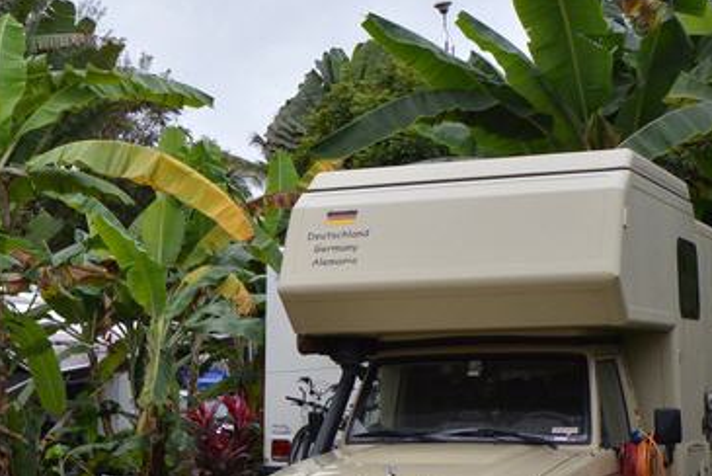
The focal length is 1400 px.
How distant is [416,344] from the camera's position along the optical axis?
839cm

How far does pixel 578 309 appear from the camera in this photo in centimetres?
769

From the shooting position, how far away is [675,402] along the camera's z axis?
28.7 ft

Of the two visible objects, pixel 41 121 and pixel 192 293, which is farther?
pixel 192 293

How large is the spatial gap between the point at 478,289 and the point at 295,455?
69.1 inches

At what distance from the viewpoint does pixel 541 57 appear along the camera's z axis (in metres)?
11.4

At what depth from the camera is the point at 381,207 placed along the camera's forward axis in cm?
799

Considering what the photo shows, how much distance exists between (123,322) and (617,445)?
8.31 m

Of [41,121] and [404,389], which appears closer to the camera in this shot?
[404,389]

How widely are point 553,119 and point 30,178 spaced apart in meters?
4.46

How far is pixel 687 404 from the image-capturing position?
29.9 feet

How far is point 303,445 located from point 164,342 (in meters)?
6.04

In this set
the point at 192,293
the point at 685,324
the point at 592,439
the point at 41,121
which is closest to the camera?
the point at 592,439

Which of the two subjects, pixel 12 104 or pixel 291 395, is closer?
pixel 12 104

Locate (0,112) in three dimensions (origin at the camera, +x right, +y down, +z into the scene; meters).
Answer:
(-2.73, -0.97, 10.55)

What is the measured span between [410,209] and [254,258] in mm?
6862

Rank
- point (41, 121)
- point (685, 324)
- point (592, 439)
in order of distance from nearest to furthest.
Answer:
point (592, 439)
point (685, 324)
point (41, 121)

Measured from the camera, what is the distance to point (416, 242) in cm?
785

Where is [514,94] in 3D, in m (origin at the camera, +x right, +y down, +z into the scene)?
(1.35, -1.23, 12.14)

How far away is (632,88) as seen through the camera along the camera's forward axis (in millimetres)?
11975

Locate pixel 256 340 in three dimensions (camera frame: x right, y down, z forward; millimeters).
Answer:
(-1053, 1083, 14729)

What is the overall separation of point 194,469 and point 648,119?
232 inches

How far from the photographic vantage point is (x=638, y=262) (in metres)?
8.03
